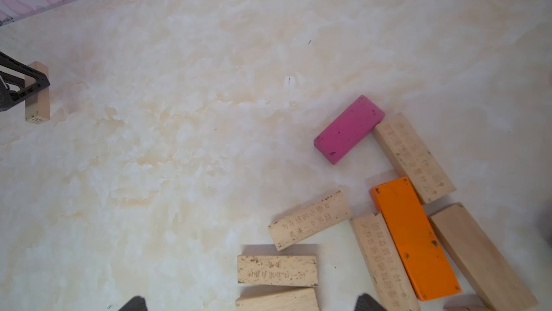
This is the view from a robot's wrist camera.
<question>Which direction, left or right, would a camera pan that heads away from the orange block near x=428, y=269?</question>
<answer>Left.</answer>
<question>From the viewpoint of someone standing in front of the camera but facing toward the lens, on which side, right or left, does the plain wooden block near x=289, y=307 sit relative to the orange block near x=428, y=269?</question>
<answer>Right.</answer>
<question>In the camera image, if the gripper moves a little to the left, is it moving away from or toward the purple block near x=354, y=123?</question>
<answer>Away from.</answer>
